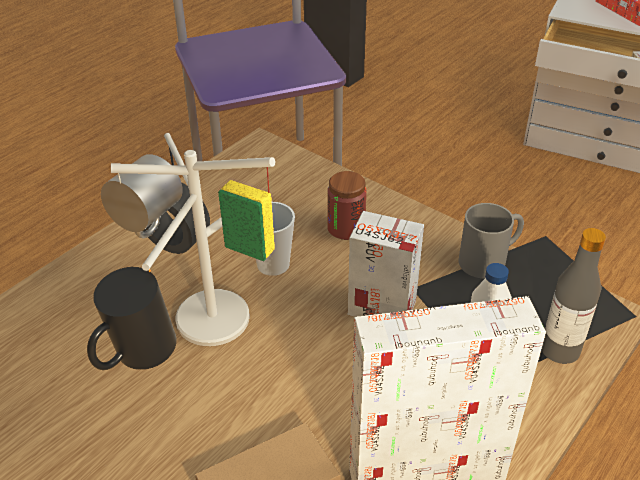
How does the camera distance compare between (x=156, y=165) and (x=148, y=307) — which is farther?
(x=156, y=165)

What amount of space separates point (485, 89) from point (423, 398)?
2.456 meters

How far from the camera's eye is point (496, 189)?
2677 mm

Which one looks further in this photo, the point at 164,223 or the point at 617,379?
the point at 617,379

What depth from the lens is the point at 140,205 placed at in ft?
3.535

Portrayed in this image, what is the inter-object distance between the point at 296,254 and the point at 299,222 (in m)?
0.086

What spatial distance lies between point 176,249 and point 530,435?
23.27 inches

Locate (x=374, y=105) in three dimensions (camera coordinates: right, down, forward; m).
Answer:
(0.211, -0.521, 3.077)

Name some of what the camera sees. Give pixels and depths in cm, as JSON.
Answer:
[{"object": "sponge", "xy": [247, 220], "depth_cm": 103.6}]

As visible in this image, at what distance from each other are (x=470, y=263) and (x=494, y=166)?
152.1 cm

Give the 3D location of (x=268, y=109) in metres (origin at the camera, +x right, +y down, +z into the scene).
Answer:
(-0.198, -0.502, 3.059)

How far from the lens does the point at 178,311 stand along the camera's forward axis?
1264mm

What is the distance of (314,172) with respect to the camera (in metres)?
1.562

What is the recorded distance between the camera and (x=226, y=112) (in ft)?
9.991

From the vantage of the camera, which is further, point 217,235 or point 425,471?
point 217,235

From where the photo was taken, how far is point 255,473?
1.029 meters

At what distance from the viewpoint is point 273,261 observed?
1.208m

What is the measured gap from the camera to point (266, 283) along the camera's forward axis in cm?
133.0
